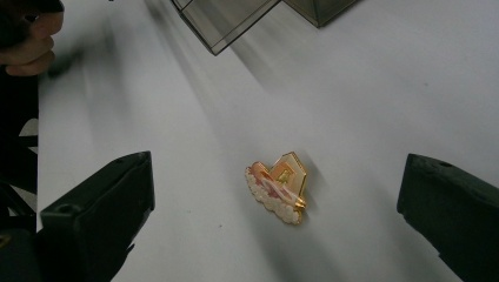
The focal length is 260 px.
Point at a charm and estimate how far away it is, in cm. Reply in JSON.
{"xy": [275, 185], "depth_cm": 12.3}
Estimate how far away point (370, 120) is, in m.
0.127
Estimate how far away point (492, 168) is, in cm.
10.0
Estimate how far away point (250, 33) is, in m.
0.189
